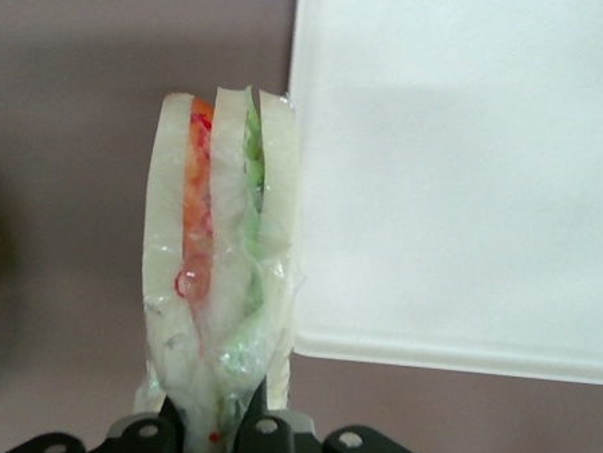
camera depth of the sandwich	160mm
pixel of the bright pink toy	not found
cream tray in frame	Y
